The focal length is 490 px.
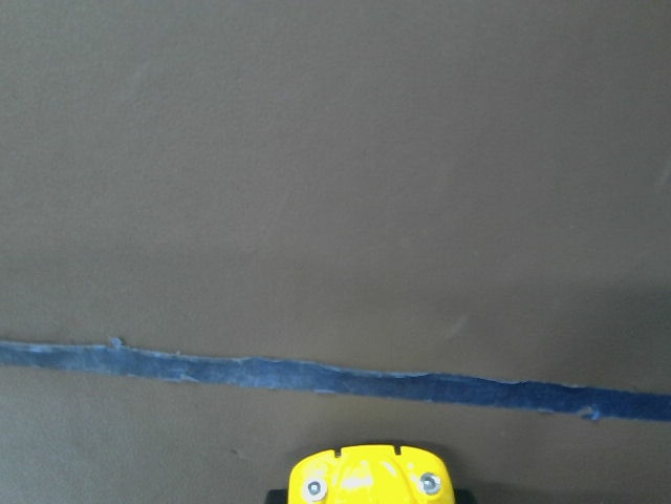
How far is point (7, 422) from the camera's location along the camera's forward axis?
0.474 feet

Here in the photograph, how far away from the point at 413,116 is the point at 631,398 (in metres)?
0.111

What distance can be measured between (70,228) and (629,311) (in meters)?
0.161

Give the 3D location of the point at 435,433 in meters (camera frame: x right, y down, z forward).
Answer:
(0.031, 0.055, 0.152)

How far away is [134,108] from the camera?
0.125 metres

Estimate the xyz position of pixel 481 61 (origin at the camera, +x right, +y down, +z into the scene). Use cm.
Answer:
(3.7, -5.0, 12.5)

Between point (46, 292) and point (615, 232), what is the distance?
0.528ft

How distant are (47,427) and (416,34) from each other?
15.3 cm

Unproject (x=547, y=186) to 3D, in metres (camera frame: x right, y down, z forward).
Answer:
(0.058, -0.019, 0.134)

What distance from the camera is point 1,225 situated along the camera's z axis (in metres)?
0.130

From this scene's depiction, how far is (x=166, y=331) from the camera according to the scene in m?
0.140

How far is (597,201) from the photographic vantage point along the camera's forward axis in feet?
0.446

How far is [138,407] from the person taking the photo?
145 mm

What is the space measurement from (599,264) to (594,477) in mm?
72

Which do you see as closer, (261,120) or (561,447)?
(261,120)

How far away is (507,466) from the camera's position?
156 millimetres

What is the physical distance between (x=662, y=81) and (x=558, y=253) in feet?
0.171

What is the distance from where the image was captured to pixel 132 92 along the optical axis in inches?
4.87

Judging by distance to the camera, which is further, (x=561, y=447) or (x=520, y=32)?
(x=561, y=447)

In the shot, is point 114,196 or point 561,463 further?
point 561,463

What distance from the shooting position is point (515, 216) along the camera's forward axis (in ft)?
0.446
